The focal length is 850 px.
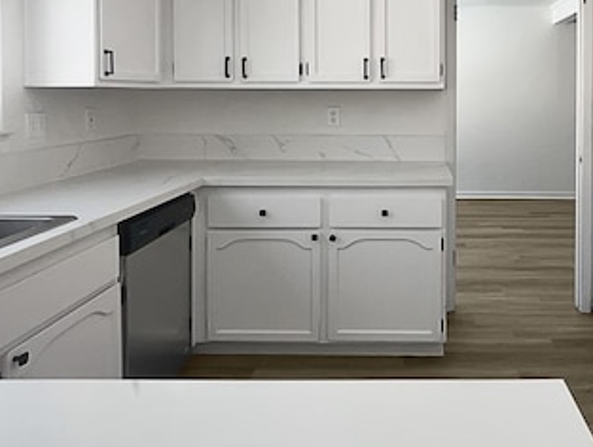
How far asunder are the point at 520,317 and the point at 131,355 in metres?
2.48

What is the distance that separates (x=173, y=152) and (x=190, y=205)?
0.97m

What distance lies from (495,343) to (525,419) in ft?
11.3

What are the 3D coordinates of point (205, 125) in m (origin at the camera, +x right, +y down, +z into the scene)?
(-0.49, -0.54, 4.72)

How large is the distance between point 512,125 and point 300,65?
241 inches

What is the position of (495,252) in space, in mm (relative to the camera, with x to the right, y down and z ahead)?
(1592, 236, 6673)

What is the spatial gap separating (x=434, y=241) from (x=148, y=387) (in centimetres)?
293

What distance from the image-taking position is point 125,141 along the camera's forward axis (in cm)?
457

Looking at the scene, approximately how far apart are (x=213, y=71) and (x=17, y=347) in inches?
95.3

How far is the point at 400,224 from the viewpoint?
3.90m

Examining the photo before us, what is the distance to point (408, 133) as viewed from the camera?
4598mm

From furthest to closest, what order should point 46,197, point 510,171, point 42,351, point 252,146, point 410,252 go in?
point 510,171, point 252,146, point 410,252, point 46,197, point 42,351

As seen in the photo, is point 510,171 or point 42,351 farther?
point 510,171

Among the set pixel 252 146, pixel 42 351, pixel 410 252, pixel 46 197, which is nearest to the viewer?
pixel 42 351

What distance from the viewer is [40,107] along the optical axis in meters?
3.63

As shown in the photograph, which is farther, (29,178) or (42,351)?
(29,178)

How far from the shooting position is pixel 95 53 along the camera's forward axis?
349 centimetres

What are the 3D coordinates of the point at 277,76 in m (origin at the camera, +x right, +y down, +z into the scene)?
(-0.09, -0.74, 4.25)

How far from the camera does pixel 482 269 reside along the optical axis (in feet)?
19.9

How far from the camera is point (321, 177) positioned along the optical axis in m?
3.92

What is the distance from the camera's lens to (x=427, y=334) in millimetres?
3953

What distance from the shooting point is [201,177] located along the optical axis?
13.1 feet

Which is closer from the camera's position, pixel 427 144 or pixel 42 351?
pixel 42 351
